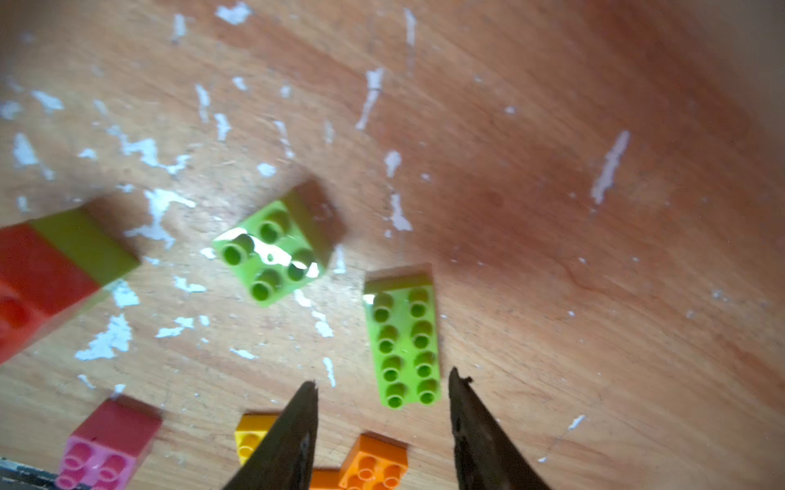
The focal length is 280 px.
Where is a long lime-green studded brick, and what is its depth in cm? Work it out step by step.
Position in the image: (404, 343)
Edge pixels: (395, 273), (412, 403)
Apparent span = sqrt((412 - 395)^2 + (403 - 273)^2) = 131 px
True span: about 6.6 cm
Depth = focal length * true span / apparent span = 280 * 6.6 / 131 = 14.1 cm
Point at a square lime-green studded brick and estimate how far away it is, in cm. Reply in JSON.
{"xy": [272, 250], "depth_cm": 10.3}
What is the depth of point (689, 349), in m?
0.149
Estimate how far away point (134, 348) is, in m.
0.139
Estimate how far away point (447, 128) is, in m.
0.109
